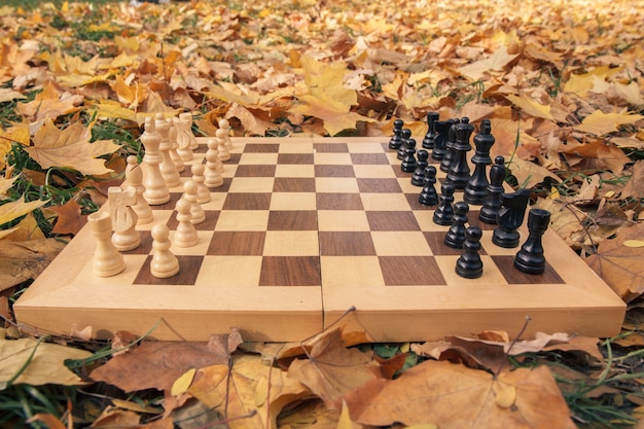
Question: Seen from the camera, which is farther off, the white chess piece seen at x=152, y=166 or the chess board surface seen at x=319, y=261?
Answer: The white chess piece

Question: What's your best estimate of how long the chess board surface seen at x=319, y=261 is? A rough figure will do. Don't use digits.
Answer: Thirty-eight centimetres

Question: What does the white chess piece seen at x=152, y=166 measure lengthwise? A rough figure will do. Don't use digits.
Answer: Seven centimetres

